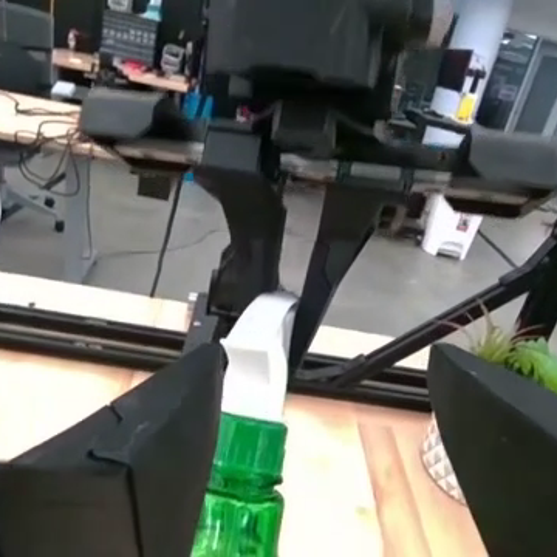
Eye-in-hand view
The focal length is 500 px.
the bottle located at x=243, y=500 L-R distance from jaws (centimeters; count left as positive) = 2.2
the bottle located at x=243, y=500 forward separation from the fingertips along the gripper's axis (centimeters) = 2.2
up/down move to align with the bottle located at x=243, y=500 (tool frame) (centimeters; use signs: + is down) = 5.8
